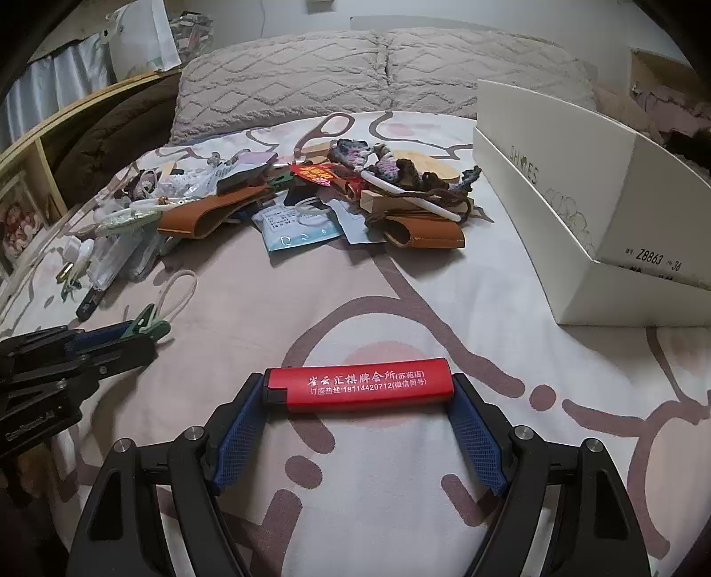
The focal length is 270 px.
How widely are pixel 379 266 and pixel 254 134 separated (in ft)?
1.521

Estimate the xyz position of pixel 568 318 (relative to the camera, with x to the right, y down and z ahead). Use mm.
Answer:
(124, 8, 126)

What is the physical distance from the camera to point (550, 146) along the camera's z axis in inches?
4.84

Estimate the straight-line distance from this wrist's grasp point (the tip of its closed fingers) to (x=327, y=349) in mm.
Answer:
22

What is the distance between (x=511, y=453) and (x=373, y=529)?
0.175ft

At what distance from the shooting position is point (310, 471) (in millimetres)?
90

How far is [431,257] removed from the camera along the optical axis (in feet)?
0.559

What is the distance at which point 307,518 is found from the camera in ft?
0.250

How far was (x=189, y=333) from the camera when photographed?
0.463 ft

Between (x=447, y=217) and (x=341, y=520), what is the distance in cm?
17.6

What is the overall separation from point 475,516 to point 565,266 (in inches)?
5.30

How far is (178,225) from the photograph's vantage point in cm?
16.6

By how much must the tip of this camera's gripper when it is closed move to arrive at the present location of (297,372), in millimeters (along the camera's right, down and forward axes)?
(-26, -9, -20)

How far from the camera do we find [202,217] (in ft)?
0.572

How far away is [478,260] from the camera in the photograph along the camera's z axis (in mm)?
169

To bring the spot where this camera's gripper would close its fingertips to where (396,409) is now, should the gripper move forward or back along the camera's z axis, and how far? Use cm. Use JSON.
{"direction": "back", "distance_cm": 2.4}

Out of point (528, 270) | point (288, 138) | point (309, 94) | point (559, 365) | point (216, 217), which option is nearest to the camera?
point (559, 365)

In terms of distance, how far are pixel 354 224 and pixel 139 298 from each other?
177mm

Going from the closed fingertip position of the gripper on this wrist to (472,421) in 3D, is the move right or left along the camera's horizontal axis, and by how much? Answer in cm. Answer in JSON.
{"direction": "right", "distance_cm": 3.9}

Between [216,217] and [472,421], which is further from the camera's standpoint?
[216,217]

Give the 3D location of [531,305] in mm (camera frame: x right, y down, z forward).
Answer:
(105, 0, 143)

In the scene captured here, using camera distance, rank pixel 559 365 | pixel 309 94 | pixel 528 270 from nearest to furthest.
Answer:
pixel 559 365 → pixel 528 270 → pixel 309 94

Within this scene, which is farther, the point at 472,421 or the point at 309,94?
the point at 309,94

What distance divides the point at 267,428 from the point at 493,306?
0.132m

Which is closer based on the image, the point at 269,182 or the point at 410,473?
the point at 410,473

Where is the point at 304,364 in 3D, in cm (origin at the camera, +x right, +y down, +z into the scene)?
(-2.5, 2.8, 12.4)

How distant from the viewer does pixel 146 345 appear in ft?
0.403
